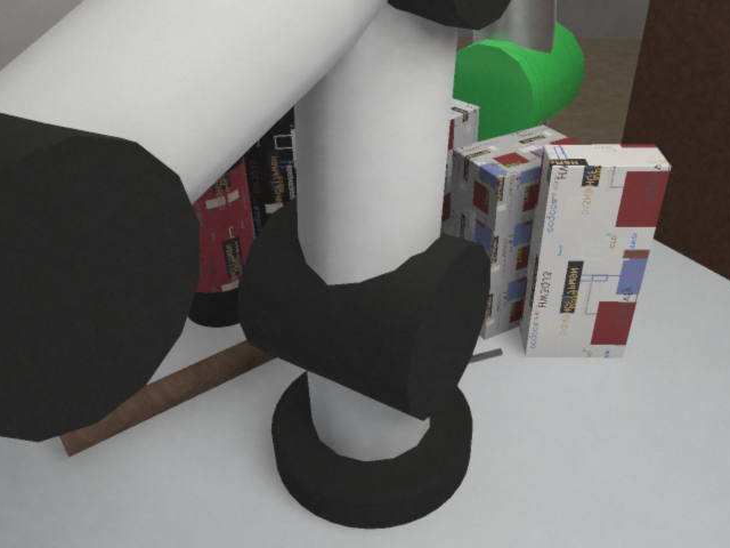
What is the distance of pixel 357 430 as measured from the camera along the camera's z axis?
1.419 ft

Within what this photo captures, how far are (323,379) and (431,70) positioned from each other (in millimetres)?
201

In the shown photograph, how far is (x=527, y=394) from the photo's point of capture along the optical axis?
1.775 ft

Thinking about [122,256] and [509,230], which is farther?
[509,230]

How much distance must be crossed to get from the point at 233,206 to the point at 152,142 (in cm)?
32.2

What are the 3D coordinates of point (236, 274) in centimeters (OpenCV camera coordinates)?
(-11.4, 0.1, 59.9)

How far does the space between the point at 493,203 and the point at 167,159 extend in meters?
0.322

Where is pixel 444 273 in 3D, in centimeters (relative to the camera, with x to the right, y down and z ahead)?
(4.2, 0.0, 35.7)

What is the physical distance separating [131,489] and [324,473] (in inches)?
5.71

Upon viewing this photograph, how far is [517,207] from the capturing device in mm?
529

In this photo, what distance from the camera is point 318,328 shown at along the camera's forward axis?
0.380m

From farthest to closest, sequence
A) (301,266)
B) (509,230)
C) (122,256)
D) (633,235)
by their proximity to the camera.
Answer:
(509,230) > (633,235) > (301,266) > (122,256)

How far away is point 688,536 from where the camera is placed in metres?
0.433

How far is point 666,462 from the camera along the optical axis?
481mm

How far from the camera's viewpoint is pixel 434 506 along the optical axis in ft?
1.467

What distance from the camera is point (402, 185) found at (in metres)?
0.342

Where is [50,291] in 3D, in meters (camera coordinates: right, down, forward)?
(-0.103, 0.006, 0.223)

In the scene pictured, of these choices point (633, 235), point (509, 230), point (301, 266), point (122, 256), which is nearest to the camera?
point (122, 256)

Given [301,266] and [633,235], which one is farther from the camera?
[633,235]

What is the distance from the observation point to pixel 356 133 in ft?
1.073

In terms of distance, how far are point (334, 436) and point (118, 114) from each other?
0.272 meters

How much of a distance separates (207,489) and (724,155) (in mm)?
829
